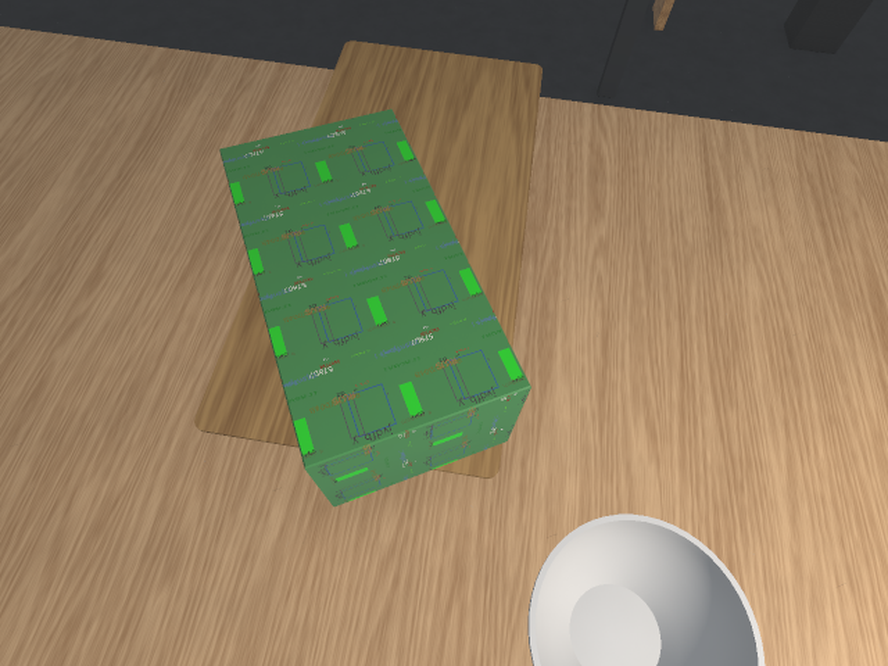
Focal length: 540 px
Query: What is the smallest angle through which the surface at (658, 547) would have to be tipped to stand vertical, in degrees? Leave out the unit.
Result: 26
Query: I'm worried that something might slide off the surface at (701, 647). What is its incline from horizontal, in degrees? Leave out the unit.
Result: 52
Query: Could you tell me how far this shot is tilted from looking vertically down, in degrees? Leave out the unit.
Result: 29
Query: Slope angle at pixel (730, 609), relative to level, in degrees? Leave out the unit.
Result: 75
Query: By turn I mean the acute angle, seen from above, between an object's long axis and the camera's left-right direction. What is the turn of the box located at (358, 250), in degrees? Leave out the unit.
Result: 69
